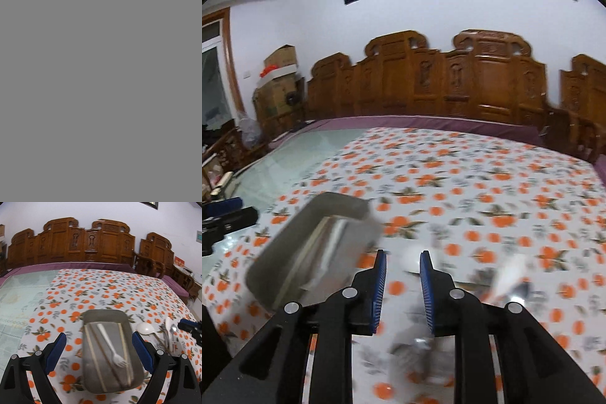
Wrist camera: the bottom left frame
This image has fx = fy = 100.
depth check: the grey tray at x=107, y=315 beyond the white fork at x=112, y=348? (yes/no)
yes
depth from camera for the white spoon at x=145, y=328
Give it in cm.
Approximately 27.9 cm.
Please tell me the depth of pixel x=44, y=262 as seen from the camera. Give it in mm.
The depth is 1102 mm.
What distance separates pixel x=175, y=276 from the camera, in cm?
It's about 118.5 cm away.
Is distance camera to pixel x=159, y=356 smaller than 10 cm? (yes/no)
yes
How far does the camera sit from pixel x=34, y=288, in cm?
Somewhere near 41.8 cm.
